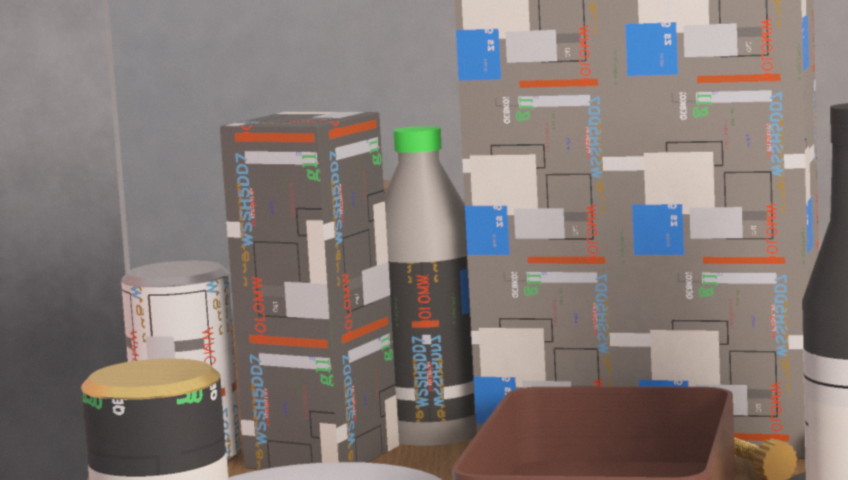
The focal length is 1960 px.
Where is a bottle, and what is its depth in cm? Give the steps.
Location: (429, 295)
Edge pixels: (420, 126), (438, 444)
Span in pixels = √((438 − 420)² + (444 − 126)²) = 319 px
Real span ≈ 20.1 cm
Distance from the camera = focal length × real span ÷ span in pixels = 1960 × 20.1 ÷ 319 = 123.5 cm
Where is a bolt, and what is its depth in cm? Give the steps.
Location: (768, 458)
Edge pixels: (744, 458), (795, 460)
Span in pixels = √((795 − 744)² + (460 − 458)²) = 51 px
Real span ≈ 3.1 cm
Distance from the camera = focal length × real span ÷ span in pixels = 1960 × 3.1 ÷ 51 = 119.1 cm
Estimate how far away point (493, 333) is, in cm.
120.7
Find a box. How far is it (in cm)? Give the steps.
Location: (310, 287)
Edge pixels: (299, 112), (322, 462)
Span in pixels = √((322 − 299)² + (462 − 112)²) = 351 px
Real span ≈ 21.3 cm
Distance from the camera = focal length × real span ÷ span in pixels = 1960 × 21.3 ÷ 351 = 118.9 cm
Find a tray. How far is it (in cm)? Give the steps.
Location: (605, 435)
Edge pixels: (478, 433), (733, 433)
Span in pixels = 733 − 478 = 255 px
Real span ≈ 14.3 cm
Distance from the camera = focal length × real span ÷ span in pixels = 1960 × 14.3 ÷ 255 = 109.9 cm
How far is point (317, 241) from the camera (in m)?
1.154
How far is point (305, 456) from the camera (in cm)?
118.5
